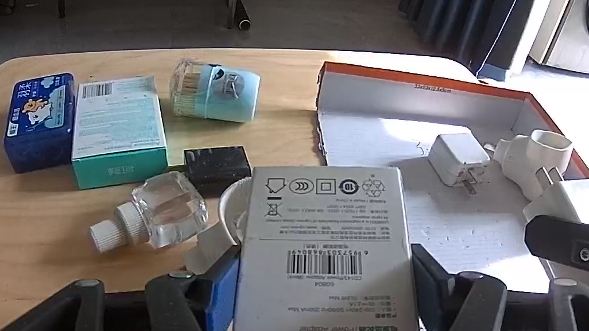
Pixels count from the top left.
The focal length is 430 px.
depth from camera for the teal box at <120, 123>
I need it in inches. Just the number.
11.3
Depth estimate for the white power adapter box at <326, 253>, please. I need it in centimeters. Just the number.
13.4
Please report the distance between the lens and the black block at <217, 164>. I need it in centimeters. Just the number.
29.0
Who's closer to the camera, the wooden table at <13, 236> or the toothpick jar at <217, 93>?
wooden table
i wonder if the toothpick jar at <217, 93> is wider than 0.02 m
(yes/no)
Yes
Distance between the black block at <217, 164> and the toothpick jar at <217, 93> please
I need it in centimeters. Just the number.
6.9
